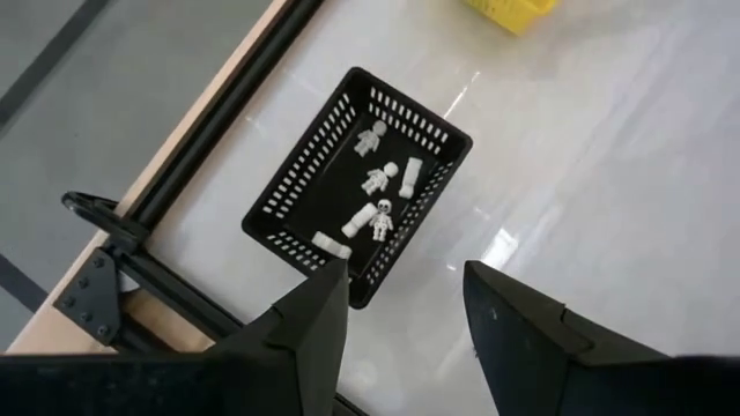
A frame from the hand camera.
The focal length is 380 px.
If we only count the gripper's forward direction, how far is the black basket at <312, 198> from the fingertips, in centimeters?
21.9 centimeters

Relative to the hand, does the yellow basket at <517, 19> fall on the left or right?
right

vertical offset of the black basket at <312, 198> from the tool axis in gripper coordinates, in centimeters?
4.7 centimeters down

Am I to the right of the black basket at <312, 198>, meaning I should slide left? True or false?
true

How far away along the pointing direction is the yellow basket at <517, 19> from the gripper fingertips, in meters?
0.264 meters

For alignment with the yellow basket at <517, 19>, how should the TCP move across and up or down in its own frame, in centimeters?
11.4 centimeters to the right, 10.2 centimeters up

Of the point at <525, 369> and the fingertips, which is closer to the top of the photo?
the fingertips

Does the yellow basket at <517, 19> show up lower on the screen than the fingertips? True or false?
false

